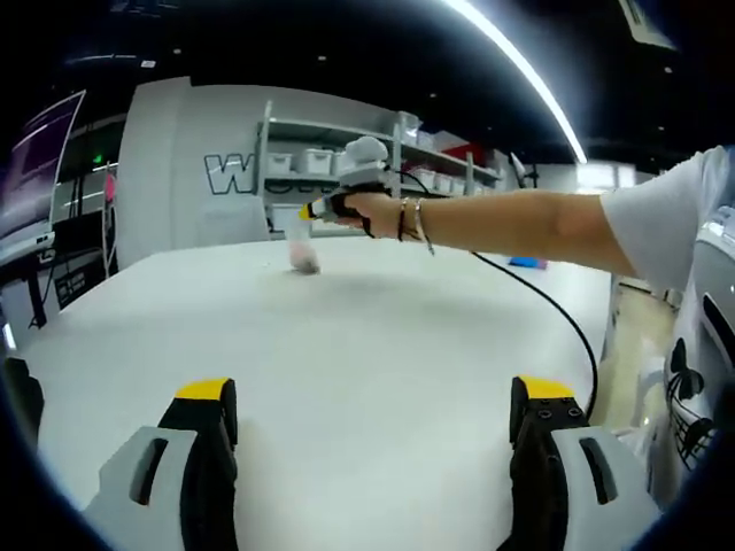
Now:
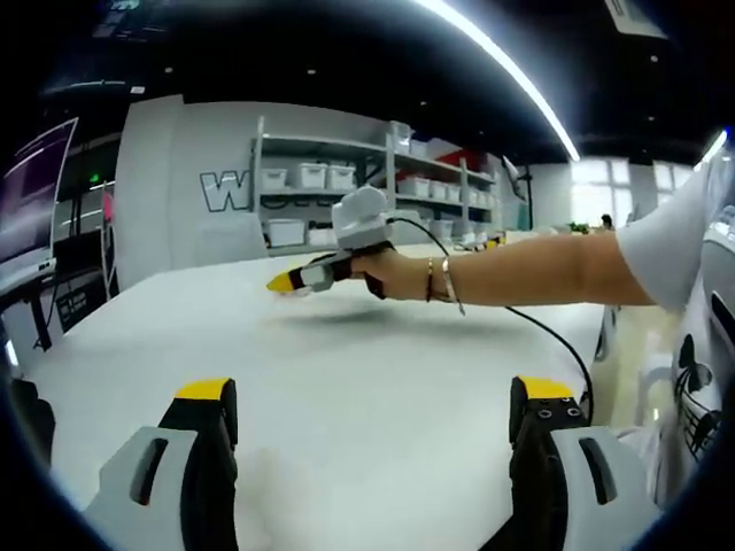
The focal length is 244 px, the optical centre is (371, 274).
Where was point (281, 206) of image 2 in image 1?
[286, 190]
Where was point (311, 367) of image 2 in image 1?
[316, 347]
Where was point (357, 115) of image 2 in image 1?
[366, 104]
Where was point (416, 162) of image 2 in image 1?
[423, 153]
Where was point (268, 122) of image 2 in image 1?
[275, 106]
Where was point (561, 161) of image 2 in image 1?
[567, 162]
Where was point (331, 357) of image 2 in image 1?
[337, 337]
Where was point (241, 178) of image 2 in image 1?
[246, 161]
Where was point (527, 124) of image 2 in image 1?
[536, 123]
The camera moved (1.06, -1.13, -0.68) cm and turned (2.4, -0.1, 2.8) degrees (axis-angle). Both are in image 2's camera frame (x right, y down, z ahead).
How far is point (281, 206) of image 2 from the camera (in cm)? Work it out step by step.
In image 1: (286, 190)
Lens distortion: too large to triangulate
Depth by eye ≈ 265.7 cm
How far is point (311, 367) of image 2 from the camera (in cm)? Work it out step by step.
In image 1: (316, 347)
Lens distortion: too large to triangulate
Depth by eye ≈ 21.0 cm
